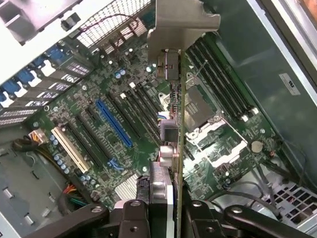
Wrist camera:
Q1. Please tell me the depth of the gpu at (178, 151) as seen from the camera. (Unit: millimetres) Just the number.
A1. 131

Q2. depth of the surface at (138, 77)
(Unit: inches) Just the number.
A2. 14.3

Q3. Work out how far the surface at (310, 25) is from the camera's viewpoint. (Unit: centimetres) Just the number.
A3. 39.8

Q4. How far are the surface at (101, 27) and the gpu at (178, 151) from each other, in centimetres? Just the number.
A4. 22.2

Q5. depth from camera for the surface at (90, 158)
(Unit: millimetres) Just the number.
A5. 365

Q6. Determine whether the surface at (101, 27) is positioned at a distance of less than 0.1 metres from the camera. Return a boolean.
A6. false

